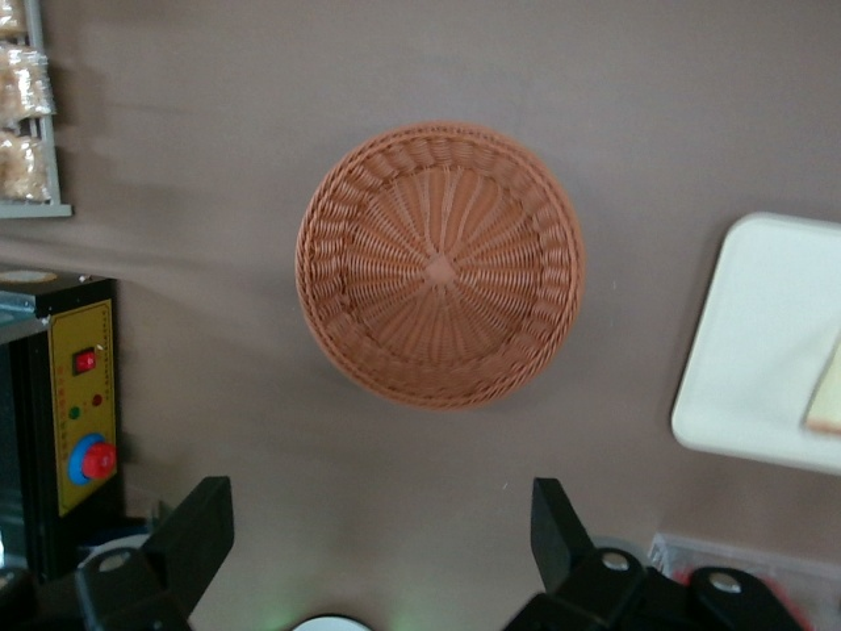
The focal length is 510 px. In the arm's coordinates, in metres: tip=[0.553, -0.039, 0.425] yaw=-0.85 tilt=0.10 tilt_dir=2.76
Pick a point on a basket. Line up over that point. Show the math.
Basket: at (440, 263)
Going straight down, the gripper lands at: (443, 291)
Offset right in the image ≈ -0.003 m
Offset up in the image ≈ 0.031 m
Image right, in the arm's axes = (cos(yaw), sin(yaw)) = (cos(-0.85), sin(-0.85)) = (0.660, -0.751)
Image up, in the arm's axes = (-sin(yaw), cos(yaw)) = (0.751, 0.660)
Move = offset right × image right + offset up × image up = -0.003 × (0.660, -0.751) + 0.031 × (0.751, 0.660) = (0.021, 0.023) m
Target = tip + move = (0.553, -0.039) + (0.021, 0.023) = (0.574, -0.016) m
Length of the move = √(0.021² + 0.023²) = 0.031 m
Already lined up (within 0.02 m)? 0.031 ≥ 0.02, so no
